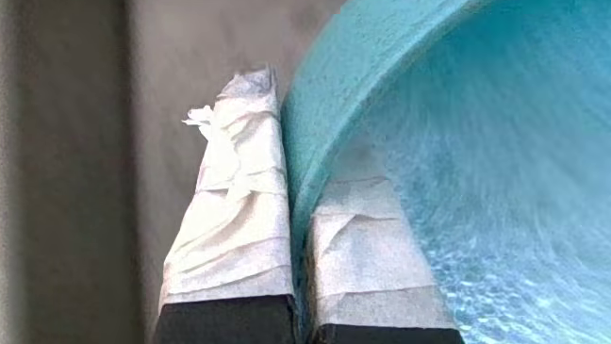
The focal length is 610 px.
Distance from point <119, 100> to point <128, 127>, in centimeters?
2.6

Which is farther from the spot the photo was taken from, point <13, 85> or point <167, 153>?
point <167, 153>

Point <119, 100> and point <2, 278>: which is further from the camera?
point <119, 100>

